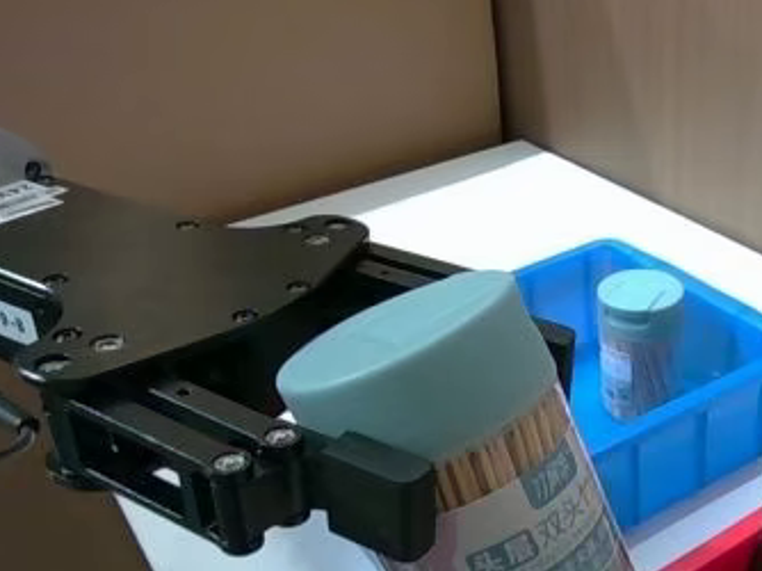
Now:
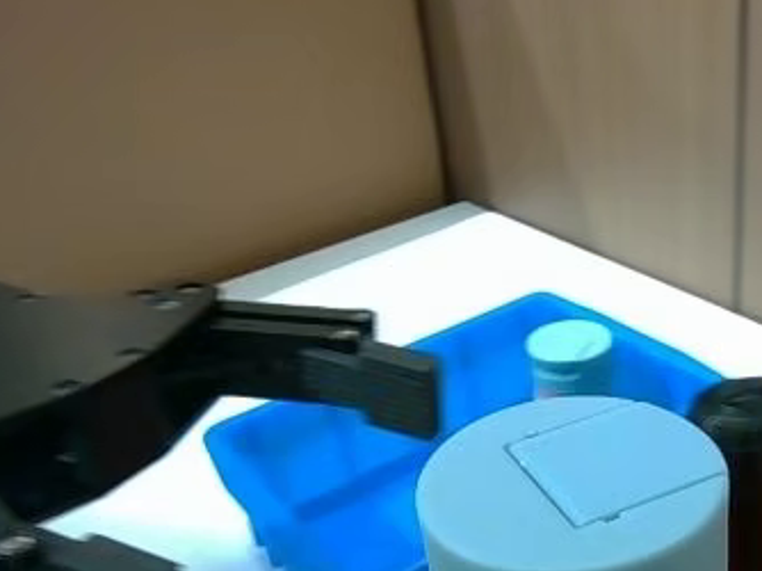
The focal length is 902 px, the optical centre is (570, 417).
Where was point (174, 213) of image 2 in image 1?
[238, 138]
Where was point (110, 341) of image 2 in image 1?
[273, 273]
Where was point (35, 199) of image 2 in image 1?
[104, 117]
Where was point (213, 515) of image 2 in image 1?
hidden
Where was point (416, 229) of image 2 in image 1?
[474, 167]
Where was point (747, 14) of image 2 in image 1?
out of view
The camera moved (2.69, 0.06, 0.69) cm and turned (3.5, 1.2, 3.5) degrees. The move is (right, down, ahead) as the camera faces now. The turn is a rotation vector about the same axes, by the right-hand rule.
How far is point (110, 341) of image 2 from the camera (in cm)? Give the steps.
In image 1: (273, 273)
Lens distortion: small
Corrected for the turn = (273, 273) rotated by (-3.5, -1.2, -3.5) degrees = (248, 347)
Shift in x = 248 − 110 = 138 px
Pixels from centre = 248 − 570 = -322 px
Depth = (focal length × move right − pixels from centre × move ahead) ÷ shift = (902 × 2.69 − (-322) × 0.69) ÷ 138 = (2426.38 − (-222.18)) ÷ 138 = 2648.56 ÷ 138 = 19.2 cm
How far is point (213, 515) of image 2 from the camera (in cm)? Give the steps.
In image 1: hidden, so can't triangulate
Depth ≈ 54.1 cm
